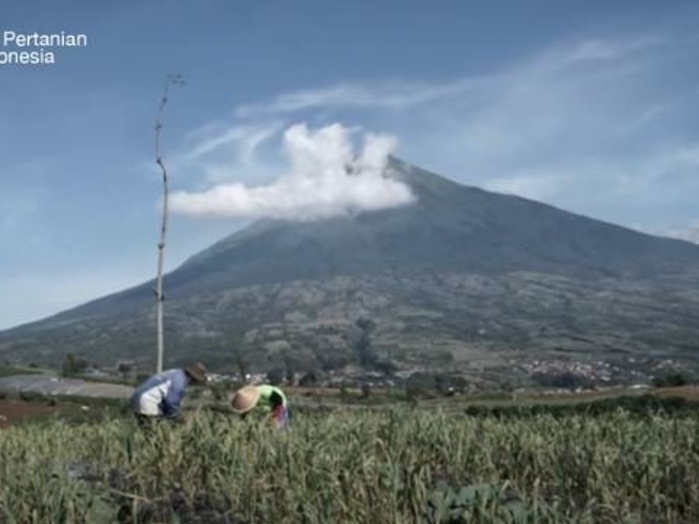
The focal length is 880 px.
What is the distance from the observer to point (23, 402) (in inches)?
1789

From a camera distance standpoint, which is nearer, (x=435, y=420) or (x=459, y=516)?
(x=459, y=516)

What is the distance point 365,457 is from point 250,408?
193 inches

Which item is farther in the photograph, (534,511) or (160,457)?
(160,457)

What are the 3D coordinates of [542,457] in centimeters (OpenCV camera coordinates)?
(163, 166, 758)

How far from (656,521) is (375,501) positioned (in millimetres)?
2029

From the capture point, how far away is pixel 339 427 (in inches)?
375

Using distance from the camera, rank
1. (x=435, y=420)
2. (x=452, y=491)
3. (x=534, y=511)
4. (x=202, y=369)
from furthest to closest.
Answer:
(x=202, y=369)
(x=435, y=420)
(x=452, y=491)
(x=534, y=511)

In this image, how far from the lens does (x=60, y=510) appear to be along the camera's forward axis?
5.89 metres

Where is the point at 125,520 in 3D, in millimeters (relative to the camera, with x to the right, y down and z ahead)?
(-1710, 1978, 6677)

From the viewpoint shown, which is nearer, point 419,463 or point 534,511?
point 534,511

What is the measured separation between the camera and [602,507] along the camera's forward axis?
599 cm

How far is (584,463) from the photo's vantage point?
286 inches

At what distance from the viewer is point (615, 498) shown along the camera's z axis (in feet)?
21.7

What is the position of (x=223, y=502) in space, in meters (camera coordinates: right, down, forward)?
(-1.03, 1.97, 7.15)

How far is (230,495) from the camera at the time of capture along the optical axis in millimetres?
6882

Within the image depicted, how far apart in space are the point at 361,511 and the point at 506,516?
3.75 ft

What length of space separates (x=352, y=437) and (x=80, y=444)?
358cm

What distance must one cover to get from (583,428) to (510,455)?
1610mm

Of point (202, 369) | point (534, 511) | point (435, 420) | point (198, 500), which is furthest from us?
point (202, 369)

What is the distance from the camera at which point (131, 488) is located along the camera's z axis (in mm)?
7768

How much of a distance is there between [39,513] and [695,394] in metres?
41.9

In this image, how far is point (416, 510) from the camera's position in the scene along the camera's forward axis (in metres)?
5.62
